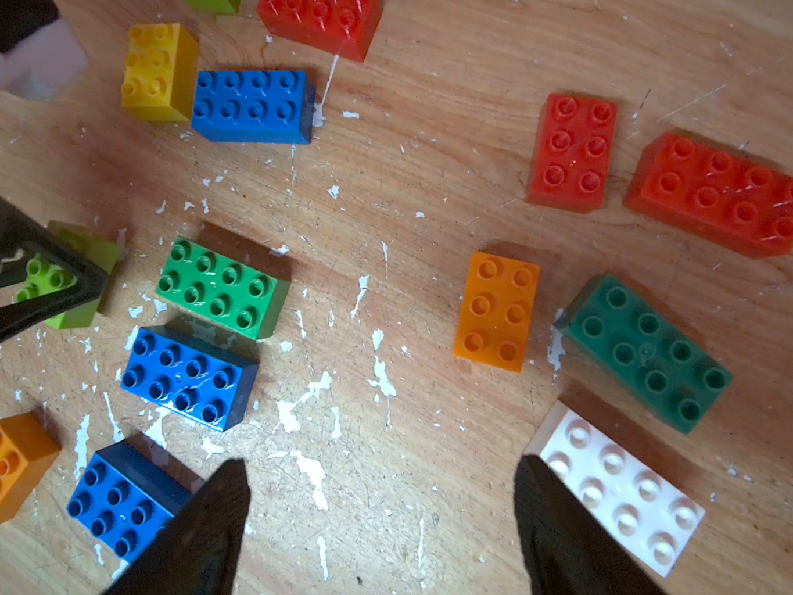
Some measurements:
Operator: A stop to keep the blue brick at pixel [126, 505] from being dragged toward the gripper should go on which side of the blue brick at pixel [126, 505], right or left, in the camera's view?
Robot: right
Operator: After turning this image a quarter turn counterclockwise, is the blue brick at pixel [126, 505] below or above the white brick at pixel [616, 486]?
Robot: below
